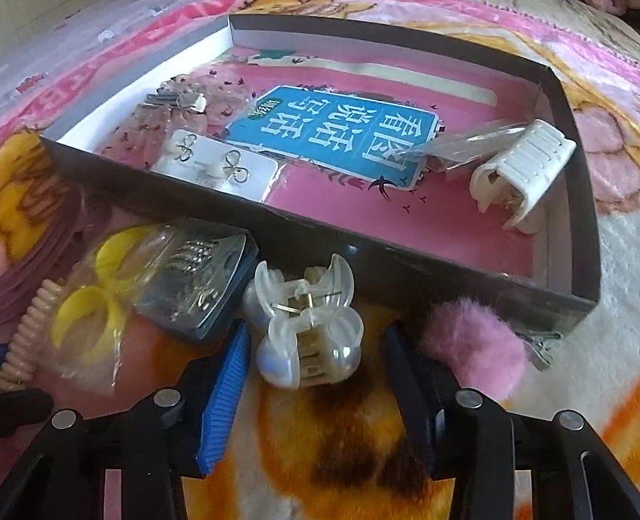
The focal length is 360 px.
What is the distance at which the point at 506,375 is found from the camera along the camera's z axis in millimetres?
96

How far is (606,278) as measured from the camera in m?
0.139

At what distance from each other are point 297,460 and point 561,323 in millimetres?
101

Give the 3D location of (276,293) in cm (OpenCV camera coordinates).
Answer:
(-1.4, 1.1, 11.5)

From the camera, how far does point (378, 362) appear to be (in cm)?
12.4

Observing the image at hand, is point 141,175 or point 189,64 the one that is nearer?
point 141,175

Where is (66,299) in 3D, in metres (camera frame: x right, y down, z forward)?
(-0.107, 0.018, 0.124)

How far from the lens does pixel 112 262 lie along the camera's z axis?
0.458 feet

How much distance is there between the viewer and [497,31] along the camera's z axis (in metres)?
0.368

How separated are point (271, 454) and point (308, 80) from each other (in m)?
0.252

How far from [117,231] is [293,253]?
0.100 metres

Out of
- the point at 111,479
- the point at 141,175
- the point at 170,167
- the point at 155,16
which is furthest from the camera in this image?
the point at 155,16

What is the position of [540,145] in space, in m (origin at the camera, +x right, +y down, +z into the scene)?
(0.104, -0.052, 0.140)

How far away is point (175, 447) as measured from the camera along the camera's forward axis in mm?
66

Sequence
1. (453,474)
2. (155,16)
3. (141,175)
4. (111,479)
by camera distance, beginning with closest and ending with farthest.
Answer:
(453,474) → (111,479) → (141,175) → (155,16)

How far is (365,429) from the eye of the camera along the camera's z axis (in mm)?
112

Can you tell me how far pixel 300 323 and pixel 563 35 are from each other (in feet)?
2.056

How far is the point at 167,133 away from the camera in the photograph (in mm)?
180

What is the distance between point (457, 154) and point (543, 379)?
0.114 meters

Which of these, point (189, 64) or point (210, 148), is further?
point (189, 64)

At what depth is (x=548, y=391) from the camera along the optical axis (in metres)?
0.111

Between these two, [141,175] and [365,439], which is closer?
[365,439]

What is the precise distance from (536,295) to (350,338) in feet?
0.197
